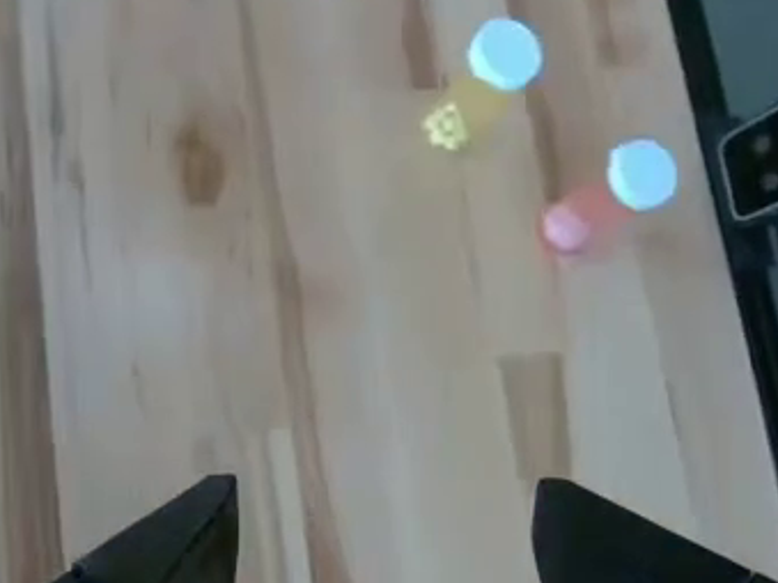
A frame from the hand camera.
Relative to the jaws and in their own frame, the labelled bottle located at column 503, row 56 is 0.05 meters right, 0.08 meters up and 0.21 meters forward.
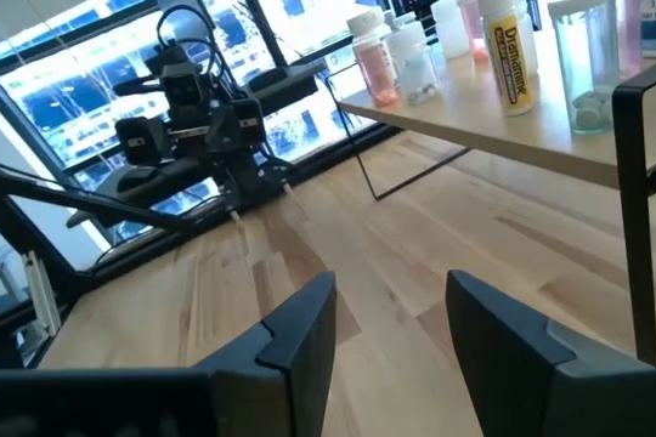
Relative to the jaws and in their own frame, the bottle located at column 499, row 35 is 0.07 meters right, 0.08 meters up and 0.14 meters forward.
